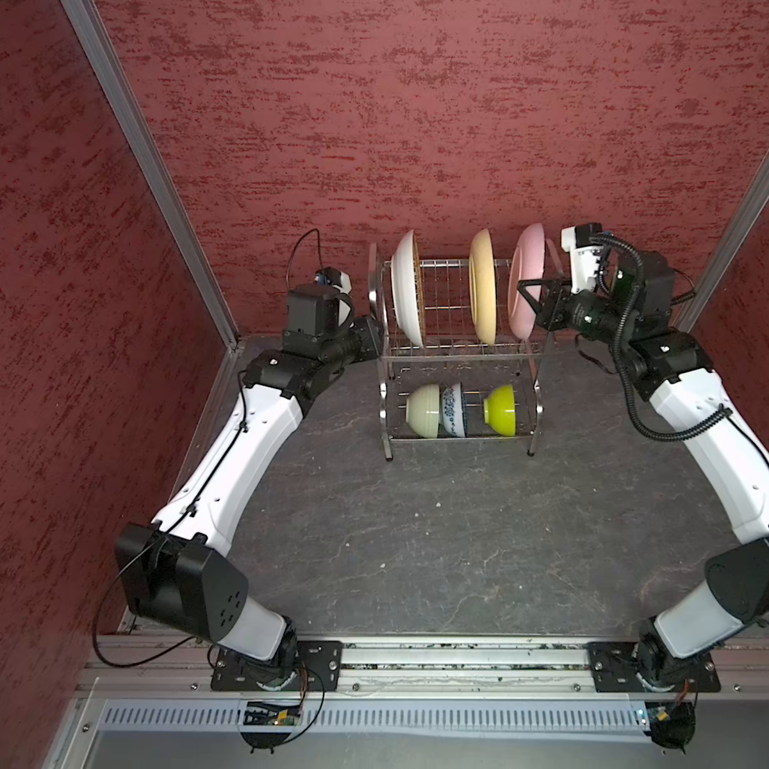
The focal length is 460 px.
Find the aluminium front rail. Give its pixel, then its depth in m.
(390, 685), 0.745 m
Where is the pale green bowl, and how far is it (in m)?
(423, 402), 0.918 m
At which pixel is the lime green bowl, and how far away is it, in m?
(500, 403), 0.951 m
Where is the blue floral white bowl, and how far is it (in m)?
(453, 414), 0.915 m
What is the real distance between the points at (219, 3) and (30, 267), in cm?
48.7
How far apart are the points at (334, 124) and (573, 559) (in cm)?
91.5
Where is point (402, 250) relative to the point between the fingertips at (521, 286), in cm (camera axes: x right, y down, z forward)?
-18.7, -6.0, 1.2
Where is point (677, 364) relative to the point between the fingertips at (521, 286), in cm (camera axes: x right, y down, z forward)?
14.0, 13.1, -20.1
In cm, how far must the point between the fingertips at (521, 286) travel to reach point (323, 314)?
31.6
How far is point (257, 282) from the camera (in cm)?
113.6
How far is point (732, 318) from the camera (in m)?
1.046
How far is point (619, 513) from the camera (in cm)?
93.0
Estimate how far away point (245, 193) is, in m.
0.958
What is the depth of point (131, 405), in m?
0.864
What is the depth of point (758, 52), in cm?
76.6
